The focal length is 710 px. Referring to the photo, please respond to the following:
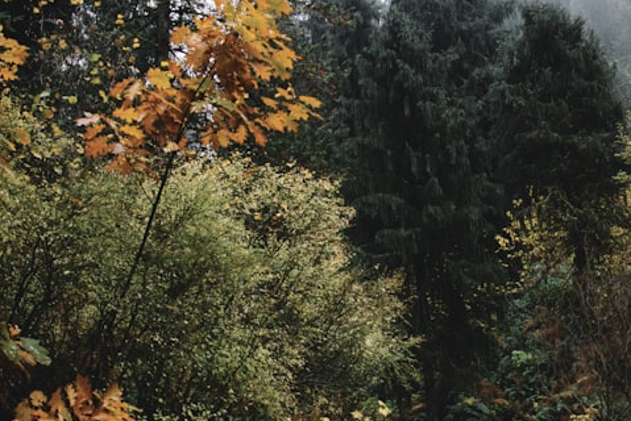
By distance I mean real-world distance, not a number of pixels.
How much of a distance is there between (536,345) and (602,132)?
5.24 m

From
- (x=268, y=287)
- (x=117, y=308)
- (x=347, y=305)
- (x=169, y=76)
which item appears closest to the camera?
(x=169, y=76)

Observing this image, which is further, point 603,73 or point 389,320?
point 603,73

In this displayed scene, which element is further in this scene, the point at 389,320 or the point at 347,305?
the point at 389,320

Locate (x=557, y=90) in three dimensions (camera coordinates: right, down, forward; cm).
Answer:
(558, -279, 1586)

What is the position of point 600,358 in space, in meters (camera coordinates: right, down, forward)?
(3.34, 1.75, 7.97)

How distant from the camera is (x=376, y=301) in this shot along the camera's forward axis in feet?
34.6

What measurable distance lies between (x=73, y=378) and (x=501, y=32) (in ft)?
61.1

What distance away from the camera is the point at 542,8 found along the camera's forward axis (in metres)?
16.1

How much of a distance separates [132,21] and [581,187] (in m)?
10.2

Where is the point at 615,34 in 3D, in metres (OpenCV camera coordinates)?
(16.64, -9.82, 37.76)

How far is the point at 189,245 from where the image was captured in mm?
4542

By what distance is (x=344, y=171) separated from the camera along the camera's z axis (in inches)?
594

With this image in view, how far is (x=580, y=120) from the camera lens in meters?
15.8

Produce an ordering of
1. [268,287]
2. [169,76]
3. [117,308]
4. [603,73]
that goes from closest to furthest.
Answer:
[169,76]
[117,308]
[268,287]
[603,73]

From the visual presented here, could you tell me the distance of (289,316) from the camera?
275 inches

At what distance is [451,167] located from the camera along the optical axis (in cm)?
1623

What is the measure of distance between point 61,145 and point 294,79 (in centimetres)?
706

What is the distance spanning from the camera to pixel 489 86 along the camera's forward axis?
18.7 metres

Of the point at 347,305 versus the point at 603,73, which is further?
the point at 603,73

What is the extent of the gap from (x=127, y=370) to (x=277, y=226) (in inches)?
180

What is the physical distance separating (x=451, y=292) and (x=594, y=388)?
27.1 feet

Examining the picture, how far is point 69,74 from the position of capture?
8368mm
